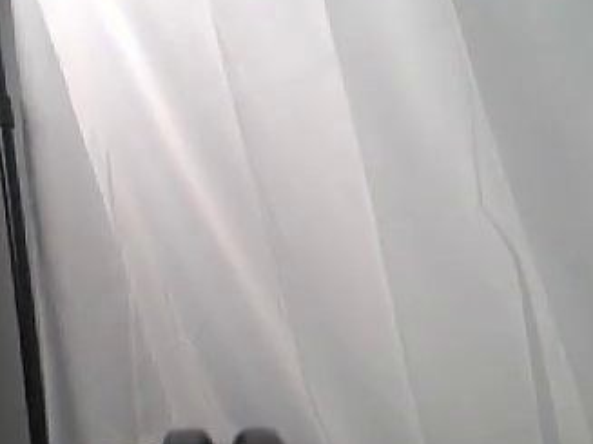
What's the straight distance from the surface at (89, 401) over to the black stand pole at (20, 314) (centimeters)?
12.6 cm or so.

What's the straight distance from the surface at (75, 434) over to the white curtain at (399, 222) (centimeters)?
43.6 cm or so.

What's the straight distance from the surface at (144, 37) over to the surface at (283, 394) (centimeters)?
41.3 cm or so.

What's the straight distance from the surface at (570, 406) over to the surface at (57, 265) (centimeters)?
56.1 cm or so.

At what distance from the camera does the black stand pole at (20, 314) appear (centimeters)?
The depth is 99.0 cm.

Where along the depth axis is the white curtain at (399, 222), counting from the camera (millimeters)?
I'd estimate 881 mm.

